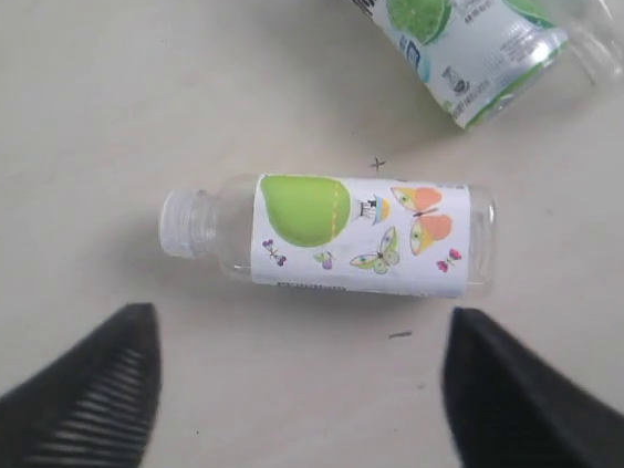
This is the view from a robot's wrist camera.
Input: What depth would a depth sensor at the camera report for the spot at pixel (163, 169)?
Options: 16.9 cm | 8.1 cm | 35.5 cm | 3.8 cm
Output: 35.5 cm
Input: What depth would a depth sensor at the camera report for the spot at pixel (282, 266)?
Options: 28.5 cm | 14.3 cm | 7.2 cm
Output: 28.5 cm
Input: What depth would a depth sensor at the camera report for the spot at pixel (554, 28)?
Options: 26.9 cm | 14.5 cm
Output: 26.9 cm
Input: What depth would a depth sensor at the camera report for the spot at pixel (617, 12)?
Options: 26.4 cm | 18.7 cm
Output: 26.4 cm
